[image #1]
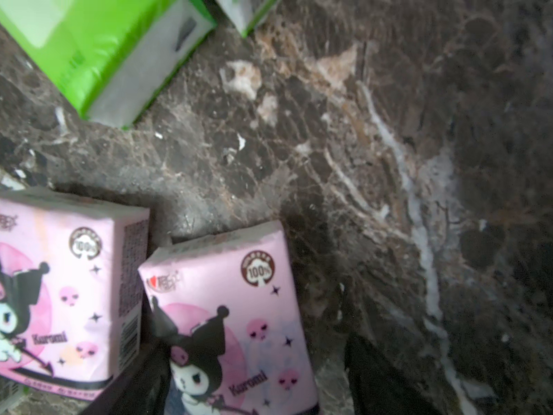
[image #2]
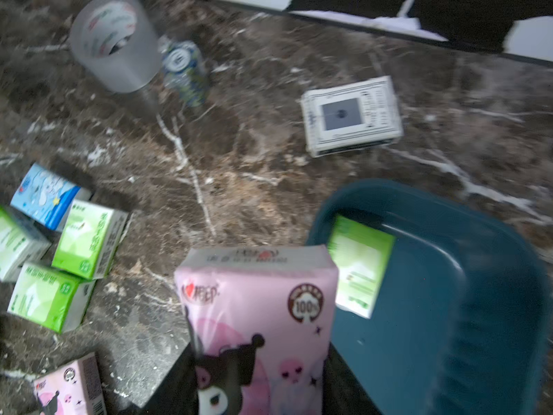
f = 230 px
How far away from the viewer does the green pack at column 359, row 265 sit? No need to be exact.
21 cm.
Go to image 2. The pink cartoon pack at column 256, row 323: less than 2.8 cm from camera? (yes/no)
No.
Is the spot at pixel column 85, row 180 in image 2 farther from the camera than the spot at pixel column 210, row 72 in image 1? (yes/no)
Yes.
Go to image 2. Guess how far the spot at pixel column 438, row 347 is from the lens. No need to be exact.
23 cm.
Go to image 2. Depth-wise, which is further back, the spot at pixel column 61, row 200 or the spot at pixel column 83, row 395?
The spot at pixel column 61, row 200.
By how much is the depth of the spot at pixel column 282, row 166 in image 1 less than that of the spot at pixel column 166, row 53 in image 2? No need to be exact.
15 cm.
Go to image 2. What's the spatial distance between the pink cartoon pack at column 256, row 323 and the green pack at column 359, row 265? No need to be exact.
16 cm.
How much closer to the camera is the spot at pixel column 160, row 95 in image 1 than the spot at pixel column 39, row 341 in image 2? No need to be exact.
15 cm.
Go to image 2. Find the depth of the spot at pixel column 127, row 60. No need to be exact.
27 cm.
